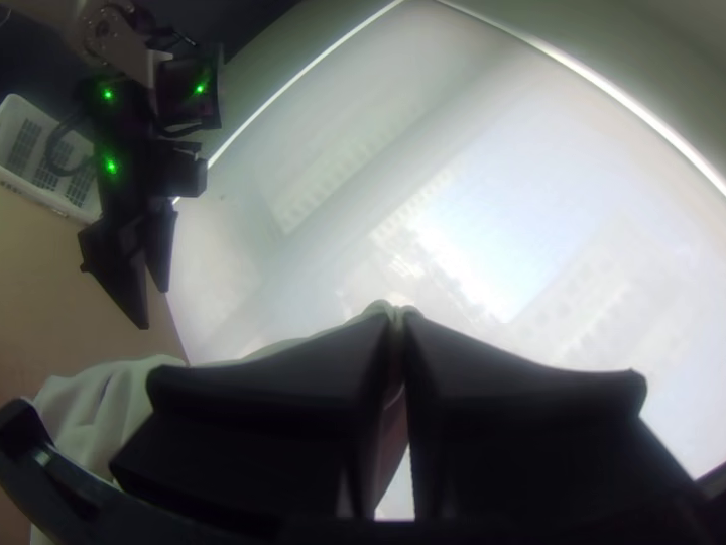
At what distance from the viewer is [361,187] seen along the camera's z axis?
2.914ft

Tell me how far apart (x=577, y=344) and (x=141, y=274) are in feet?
2.380

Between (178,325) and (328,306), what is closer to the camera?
(328,306)

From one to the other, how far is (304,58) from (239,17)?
1.987 feet

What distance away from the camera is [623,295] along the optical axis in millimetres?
572

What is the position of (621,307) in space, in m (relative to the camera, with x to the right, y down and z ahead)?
(0.528, 0.090, 0.570)

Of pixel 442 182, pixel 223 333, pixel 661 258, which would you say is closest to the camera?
pixel 661 258

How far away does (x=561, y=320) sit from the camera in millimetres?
626

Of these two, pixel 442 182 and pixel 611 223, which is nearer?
pixel 611 223

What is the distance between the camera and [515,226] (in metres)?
0.704

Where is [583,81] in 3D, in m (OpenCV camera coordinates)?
(0.580, -0.498, 0.678)

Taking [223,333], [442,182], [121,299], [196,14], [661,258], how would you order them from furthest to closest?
[196,14] > [223,333] > [442,182] > [661,258] > [121,299]

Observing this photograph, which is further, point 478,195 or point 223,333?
point 223,333

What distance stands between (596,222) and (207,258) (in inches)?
43.80

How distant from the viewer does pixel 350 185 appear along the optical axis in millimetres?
903

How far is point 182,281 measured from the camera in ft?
3.570

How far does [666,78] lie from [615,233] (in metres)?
0.508

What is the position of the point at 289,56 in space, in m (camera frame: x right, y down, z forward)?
(-0.315, -0.846, 1.166)

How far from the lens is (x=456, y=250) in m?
0.752

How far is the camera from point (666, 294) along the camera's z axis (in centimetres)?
52.5

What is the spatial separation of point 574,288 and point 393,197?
0.479 m

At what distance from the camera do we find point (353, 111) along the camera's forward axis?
3.157 ft

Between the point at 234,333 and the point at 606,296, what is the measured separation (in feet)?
3.130
